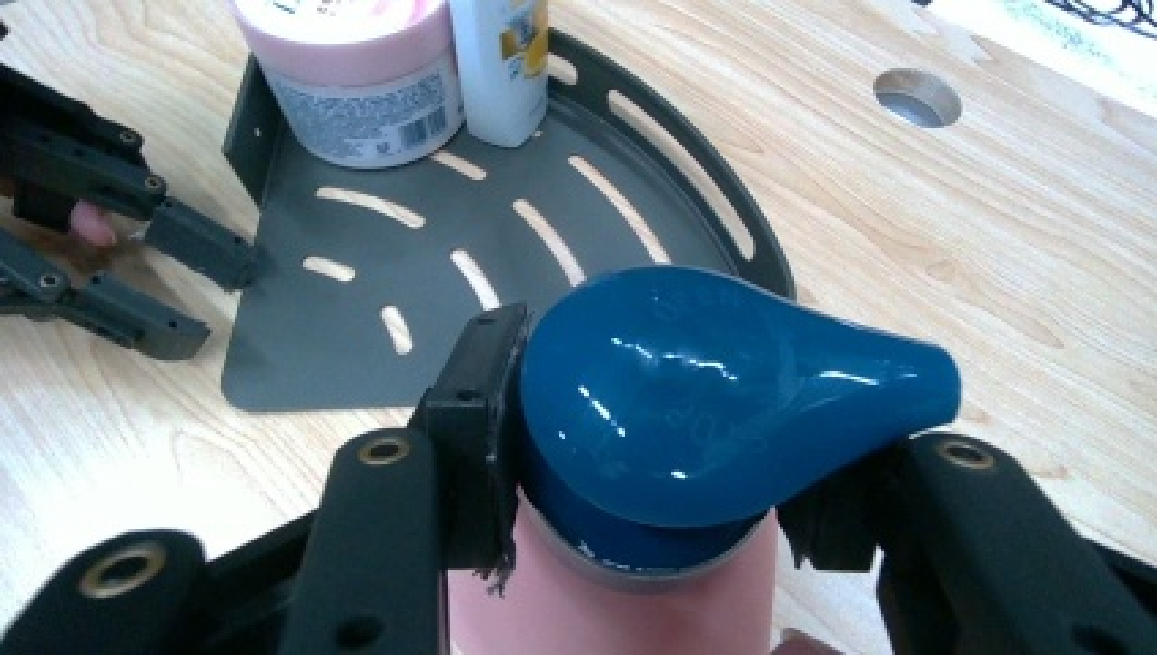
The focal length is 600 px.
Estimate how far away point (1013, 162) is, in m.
0.32
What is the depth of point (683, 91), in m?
0.33
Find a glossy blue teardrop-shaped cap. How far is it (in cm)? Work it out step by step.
Position in the image: (708, 394)
Edge pixels: (522, 397), (959, 397)
Size in pixels = 959 - 522 = 437 px
Real size ≈ 5.3 cm
Depth = focal length · real size / size in pixels = 600 · 5.3 / 437 = 7.3 cm
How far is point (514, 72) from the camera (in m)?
0.26
